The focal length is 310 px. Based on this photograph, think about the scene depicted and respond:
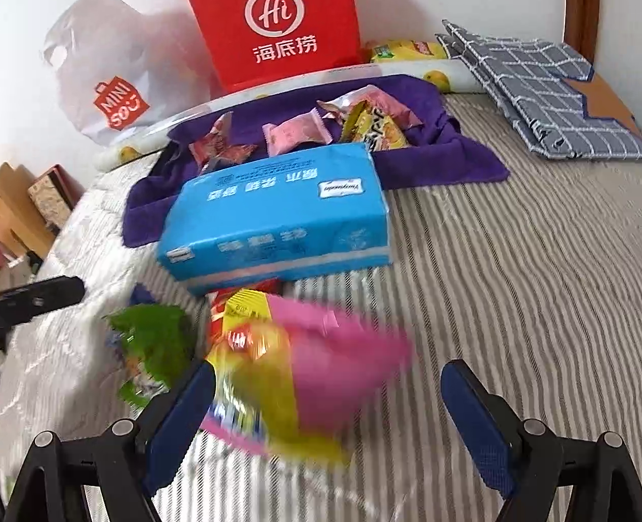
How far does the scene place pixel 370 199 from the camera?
0.181m

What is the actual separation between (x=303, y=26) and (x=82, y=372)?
0.499 meters

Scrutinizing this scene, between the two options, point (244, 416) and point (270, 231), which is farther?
point (270, 231)

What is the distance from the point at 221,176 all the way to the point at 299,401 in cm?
17.6

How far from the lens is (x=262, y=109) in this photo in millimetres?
398

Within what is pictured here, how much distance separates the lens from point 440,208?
0.246 m

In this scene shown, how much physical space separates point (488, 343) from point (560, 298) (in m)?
0.069

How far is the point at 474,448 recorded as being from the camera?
7.2 cm

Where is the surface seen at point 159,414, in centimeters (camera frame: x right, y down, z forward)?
(-4.6, 4.2, 7.2)

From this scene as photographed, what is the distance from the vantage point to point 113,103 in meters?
0.391

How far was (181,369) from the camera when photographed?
0.577 feet

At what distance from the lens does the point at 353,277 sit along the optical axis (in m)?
0.217

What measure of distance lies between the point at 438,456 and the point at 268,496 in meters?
0.096

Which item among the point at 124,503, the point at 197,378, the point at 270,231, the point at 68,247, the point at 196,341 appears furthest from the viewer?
the point at 68,247

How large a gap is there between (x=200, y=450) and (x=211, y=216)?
152 mm

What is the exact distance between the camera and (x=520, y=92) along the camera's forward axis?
0.273 meters

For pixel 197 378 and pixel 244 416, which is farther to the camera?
pixel 244 416

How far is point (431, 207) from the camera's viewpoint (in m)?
0.248

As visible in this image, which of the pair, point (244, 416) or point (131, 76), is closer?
point (244, 416)

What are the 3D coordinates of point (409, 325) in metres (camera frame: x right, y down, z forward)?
(0.055, 0.040, 0.186)

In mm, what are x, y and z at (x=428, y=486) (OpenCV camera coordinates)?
(56, 117, 125)

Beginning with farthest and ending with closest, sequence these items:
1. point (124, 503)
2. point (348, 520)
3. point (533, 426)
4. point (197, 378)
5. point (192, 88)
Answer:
1. point (192, 88)
2. point (348, 520)
3. point (197, 378)
4. point (533, 426)
5. point (124, 503)

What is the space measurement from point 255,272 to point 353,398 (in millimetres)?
115
